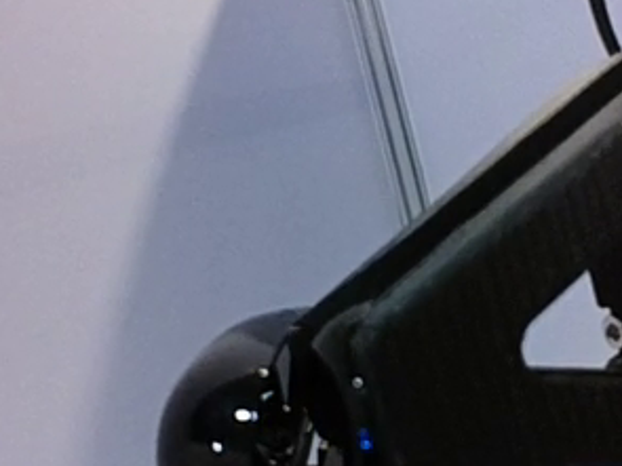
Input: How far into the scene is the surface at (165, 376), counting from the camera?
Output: roughly 67.1 centimetres
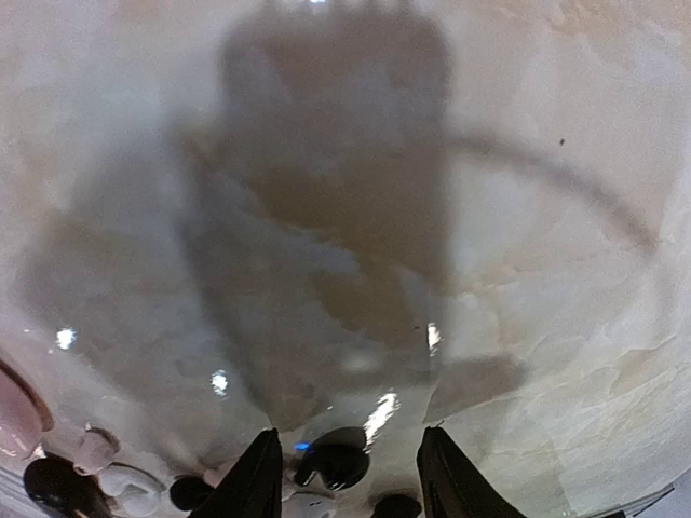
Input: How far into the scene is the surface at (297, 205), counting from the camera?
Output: roughly 6.4 centimetres
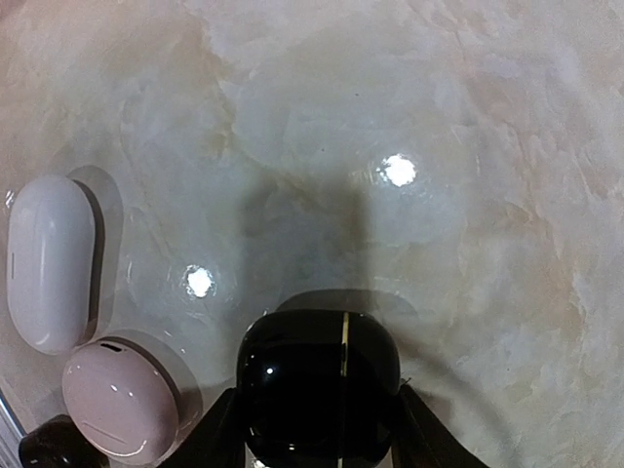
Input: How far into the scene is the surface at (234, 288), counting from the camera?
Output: roughly 9.8 centimetres
